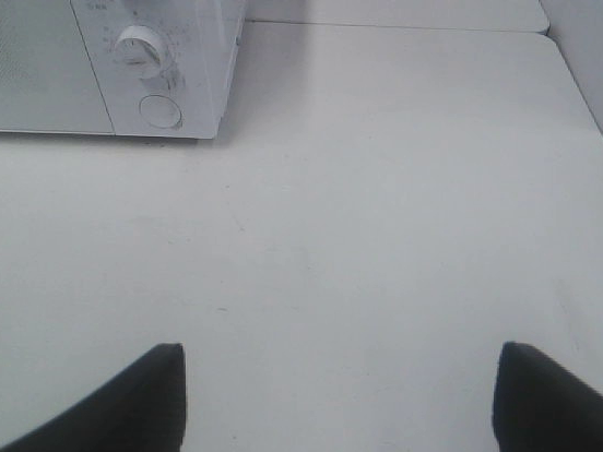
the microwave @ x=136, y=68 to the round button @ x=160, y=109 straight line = 5.4cm
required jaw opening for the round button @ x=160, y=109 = 3.5cm
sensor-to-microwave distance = 43.6cm
